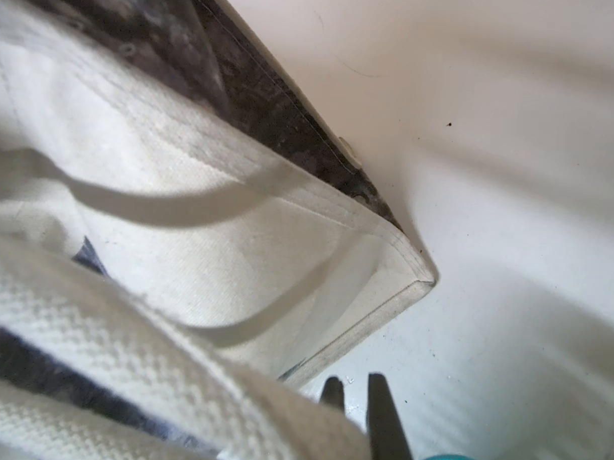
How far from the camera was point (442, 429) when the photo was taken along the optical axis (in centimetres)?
23.9

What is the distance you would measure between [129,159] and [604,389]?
277 millimetres

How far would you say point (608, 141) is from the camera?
213 mm

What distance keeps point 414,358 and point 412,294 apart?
4.5 cm

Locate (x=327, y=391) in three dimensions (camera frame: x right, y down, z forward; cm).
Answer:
(0.7, 4.5, 10.6)

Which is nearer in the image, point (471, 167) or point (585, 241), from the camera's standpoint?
point (585, 241)

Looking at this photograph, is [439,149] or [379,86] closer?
[439,149]

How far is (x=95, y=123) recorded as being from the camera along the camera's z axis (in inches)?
3.65

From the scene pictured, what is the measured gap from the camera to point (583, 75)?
0.228 metres

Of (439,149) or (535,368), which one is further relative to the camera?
(439,149)

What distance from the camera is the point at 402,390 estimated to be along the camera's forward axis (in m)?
0.258

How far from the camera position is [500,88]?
10.20 inches

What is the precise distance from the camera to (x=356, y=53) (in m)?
0.342

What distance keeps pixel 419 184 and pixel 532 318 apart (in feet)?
0.414

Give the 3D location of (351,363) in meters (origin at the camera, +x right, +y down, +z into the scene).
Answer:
(0.039, 0.102, 0.282)

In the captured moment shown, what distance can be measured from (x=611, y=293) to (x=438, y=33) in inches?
9.91

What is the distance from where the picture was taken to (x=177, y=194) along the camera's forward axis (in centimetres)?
11.0

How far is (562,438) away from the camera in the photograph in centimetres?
20.2

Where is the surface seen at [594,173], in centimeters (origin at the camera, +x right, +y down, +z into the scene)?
(20.8, -3.8, 21.4)

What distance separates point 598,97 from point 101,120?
0.309m

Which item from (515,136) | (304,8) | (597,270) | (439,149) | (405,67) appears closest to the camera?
(597,270)

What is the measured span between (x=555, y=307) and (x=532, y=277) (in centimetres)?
2.3

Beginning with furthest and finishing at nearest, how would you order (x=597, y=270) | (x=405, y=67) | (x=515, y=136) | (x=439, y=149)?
1. (x=405, y=67)
2. (x=439, y=149)
3. (x=515, y=136)
4. (x=597, y=270)
